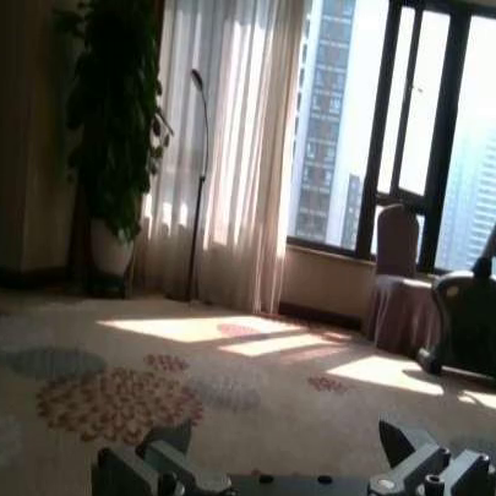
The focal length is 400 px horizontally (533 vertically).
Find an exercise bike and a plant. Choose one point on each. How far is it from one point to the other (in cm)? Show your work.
Exercise bike: pixel (490, 323), depth ≈ 272.6 cm
Plant: pixel (112, 101), depth ≈ 266.4 cm
Offset in the image plane ≈ 282.1 cm
Depth offset = 272.6 − 266.4 = 6.2 cm
Total distance = √(offset in the image plane² + depth offset²) = √(282.1² + 6.2²) = 282.2 cm
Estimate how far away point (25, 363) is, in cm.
158.5
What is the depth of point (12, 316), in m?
2.109
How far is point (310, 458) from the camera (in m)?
1.309
